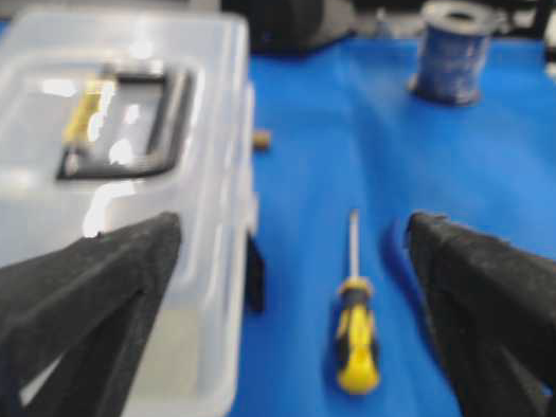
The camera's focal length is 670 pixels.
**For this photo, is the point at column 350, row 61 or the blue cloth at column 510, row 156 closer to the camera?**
The blue cloth at column 510, row 156.

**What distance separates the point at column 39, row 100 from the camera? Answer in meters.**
0.409 meters.

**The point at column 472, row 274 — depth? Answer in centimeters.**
11.8 centimeters.

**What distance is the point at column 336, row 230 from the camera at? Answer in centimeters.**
53.9 centimeters.

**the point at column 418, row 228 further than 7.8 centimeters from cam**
Yes.

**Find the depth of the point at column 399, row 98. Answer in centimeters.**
72.4 centimeters.

